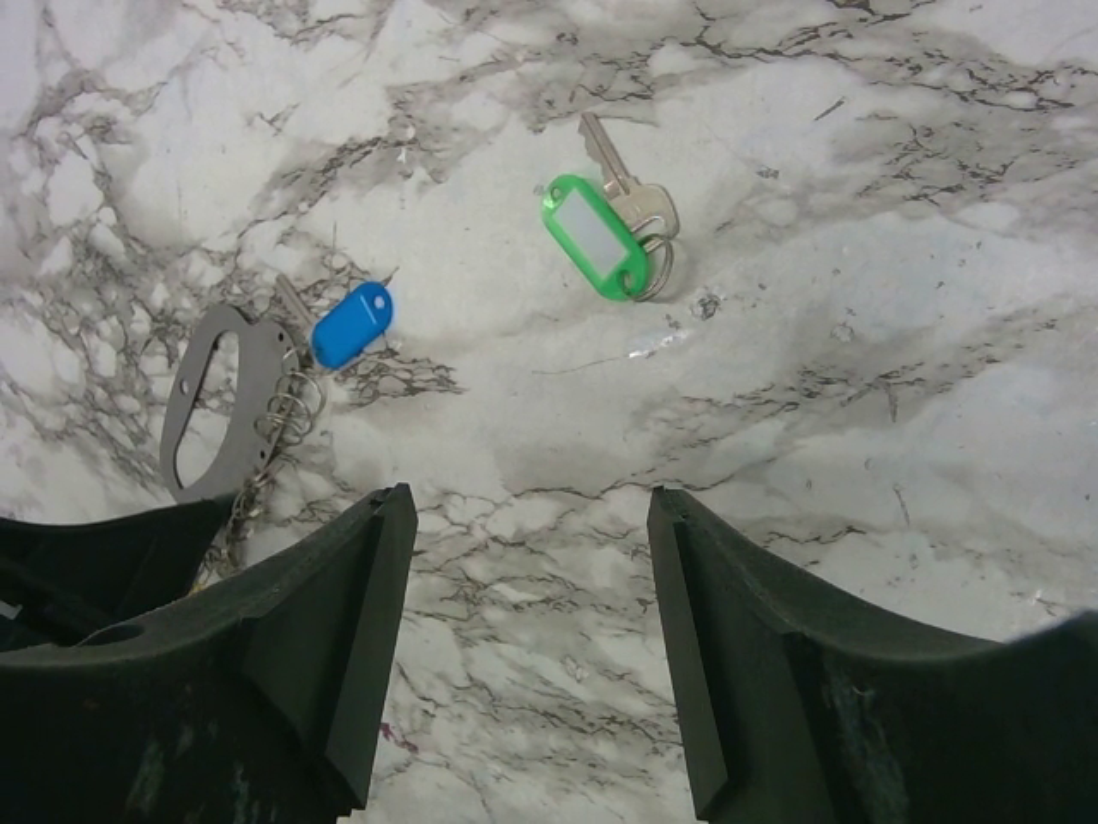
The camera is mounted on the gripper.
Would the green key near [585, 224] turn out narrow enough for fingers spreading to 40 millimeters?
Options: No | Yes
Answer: Yes
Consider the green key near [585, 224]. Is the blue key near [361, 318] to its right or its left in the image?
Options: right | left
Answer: left
